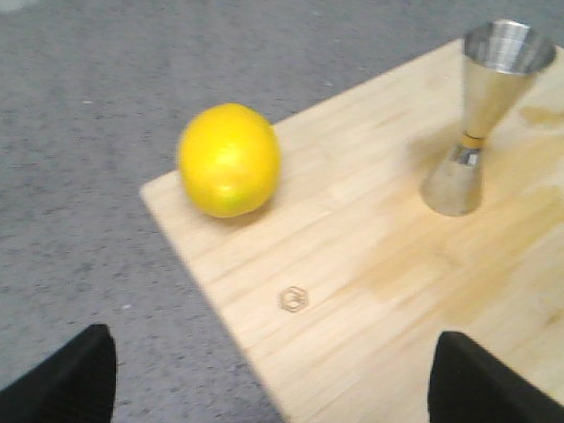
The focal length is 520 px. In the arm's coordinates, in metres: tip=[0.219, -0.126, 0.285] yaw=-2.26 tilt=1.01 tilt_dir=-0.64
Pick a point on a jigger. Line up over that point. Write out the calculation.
Jigger: pixel (506, 53)
Where the gripper would land: below the picture
Gap right in the picture ≈ 0.121 m
Gap up in the picture ≈ 0.199 m
Picture right, in the arm's axes = (cos(yaw), sin(yaw)) = (cos(-2.26), sin(-2.26)) = (-0.636, -0.772)
Picture up, in the arm's axes = (-sin(yaw), cos(yaw)) = (0.772, -0.636)
Move = gap right · picture right + gap up · picture up = 0.121 · (-0.636, -0.772) + 0.199 · (0.772, -0.636) = (0.077, -0.220) m
Target = tip + move = (0.219, -0.126) + (0.077, -0.220) = (0.296, -0.346) m
Distance to move = √(0.077² + (-0.220)²) = 0.233 m
Lined up before moving (within 0.02 m)? 0.233 ≥ 0.02, so no
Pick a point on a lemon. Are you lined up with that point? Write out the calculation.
Lemon: pixel (228, 145)
Where the gripper would land: below the picture
Gap right in the picture ≈ -0.033 m
Gap up in the picture ≈ 0.170 m
Picture right, in the arm's axes = (cos(yaw), sin(yaw)) = (cos(-2.26), sin(-2.26)) = (-0.636, -0.772)
Picture up, in the arm's axes = (-sin(yaw), cos(yaw)) = (0.772, -0.636)
Move = gap right · picture right + gap up · picture up = -0.033 · (-0.636, -0.772) + 0.170 · (0.772, -0.636) = (0.152, -0.083) m
Target = tip + move = (0.219, -0.126) + (0.152, -0.083) = (0.371, -0.209) m
Distance to move = √(0.152² + (-0.083)²) = 0.173 m
Lined up (within 0.02 m)? 0.173 ≥ 0.02, so no
